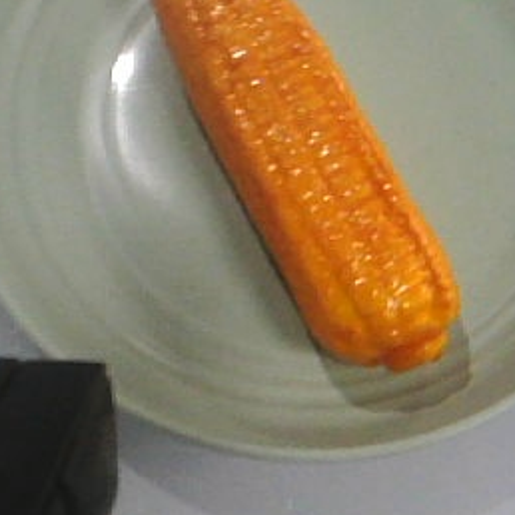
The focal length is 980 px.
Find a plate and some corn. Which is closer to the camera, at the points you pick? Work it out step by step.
Plate: at (478, 4), depth ~ 30.2 cm
Corn: at (364, 264), depth ~ 23.5 cm
Comparison: 23.5 < 30.2
Closer: corn
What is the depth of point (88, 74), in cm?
28.1
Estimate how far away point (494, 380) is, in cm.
25.6
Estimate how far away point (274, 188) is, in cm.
24.4
